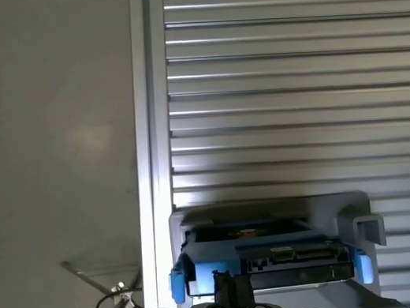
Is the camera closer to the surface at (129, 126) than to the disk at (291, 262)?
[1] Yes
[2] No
2
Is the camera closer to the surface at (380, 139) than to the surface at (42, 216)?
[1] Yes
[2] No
1
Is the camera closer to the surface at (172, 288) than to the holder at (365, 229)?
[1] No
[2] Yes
2
